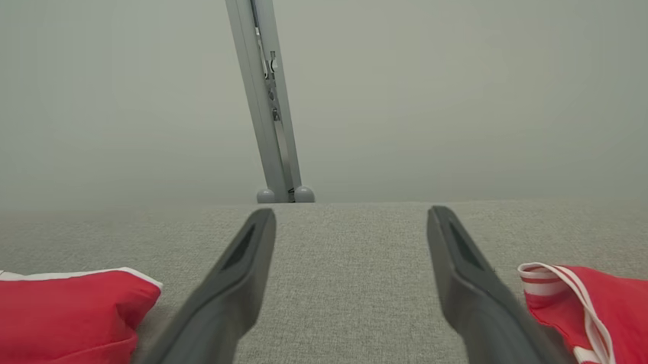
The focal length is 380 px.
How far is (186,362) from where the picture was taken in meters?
0.064

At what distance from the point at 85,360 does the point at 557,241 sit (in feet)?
1.211

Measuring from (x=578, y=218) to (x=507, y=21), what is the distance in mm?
337

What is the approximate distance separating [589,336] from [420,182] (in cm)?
51.8

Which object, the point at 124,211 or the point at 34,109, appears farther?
the point at 34,109

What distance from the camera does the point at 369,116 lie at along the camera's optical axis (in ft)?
2.186

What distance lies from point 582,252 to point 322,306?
0.751 ft

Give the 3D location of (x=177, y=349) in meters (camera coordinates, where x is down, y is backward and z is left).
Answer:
(0.029, -0.066, 0.026)

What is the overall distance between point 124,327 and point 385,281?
0.606 ft

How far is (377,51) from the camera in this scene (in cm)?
61.4

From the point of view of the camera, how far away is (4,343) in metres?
0.210

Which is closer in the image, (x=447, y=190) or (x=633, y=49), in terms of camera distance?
(x=633, y=49)

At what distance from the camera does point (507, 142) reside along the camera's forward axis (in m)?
0.634

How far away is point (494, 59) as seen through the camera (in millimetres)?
580

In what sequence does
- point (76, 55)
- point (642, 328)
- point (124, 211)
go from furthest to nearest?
point (76, 55), point (124, 211), point (642, 328)

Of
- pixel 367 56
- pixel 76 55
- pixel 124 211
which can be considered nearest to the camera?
pixel 124 211

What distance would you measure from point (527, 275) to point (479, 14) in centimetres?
45.8

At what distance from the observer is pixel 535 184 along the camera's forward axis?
65.6 centimetres

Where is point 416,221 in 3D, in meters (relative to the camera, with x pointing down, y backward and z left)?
(0.041, -0.389, -0.095)

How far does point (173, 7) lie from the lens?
2.095ft

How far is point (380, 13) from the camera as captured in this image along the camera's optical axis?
58.7 centimetres

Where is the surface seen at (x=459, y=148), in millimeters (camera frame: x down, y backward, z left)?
(-60, -657, -240)

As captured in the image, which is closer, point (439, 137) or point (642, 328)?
point (642, 328)
